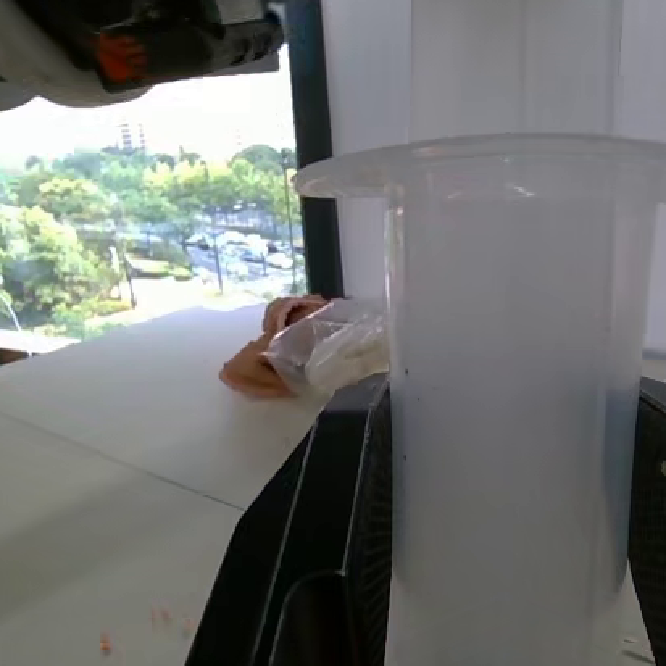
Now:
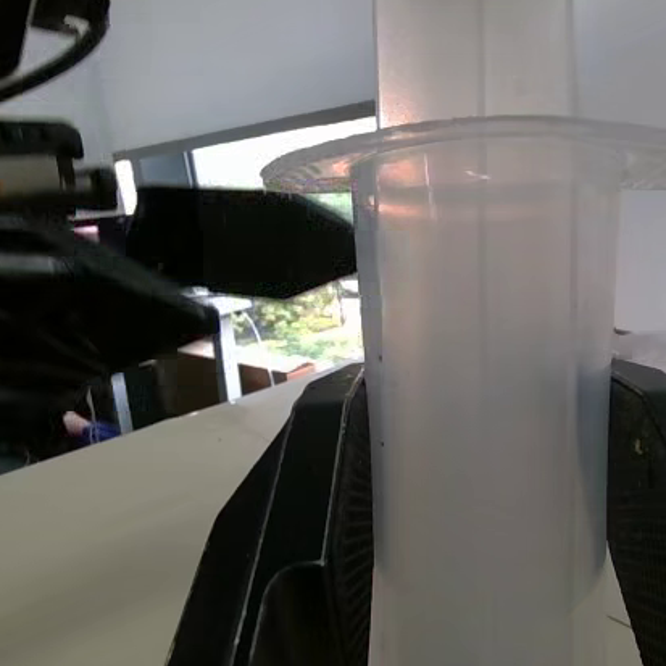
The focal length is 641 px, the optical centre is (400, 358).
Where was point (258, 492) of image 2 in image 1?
on the gripper
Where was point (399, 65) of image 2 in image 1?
moved
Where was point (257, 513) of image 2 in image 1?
on the gripper
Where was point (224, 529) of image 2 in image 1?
on the gripper
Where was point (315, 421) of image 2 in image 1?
on the gripper
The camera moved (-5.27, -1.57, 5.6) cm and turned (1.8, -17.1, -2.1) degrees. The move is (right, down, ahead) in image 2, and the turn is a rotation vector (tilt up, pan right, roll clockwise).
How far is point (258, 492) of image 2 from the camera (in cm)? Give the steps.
Match in image 1: it moves with the camera, so can't triangulate
Estimated depth: about 6.7 cm
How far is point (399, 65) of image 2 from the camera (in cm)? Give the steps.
Match in image 1: it moved, so can't triangulate
Estimated depth: about 8.1 cm
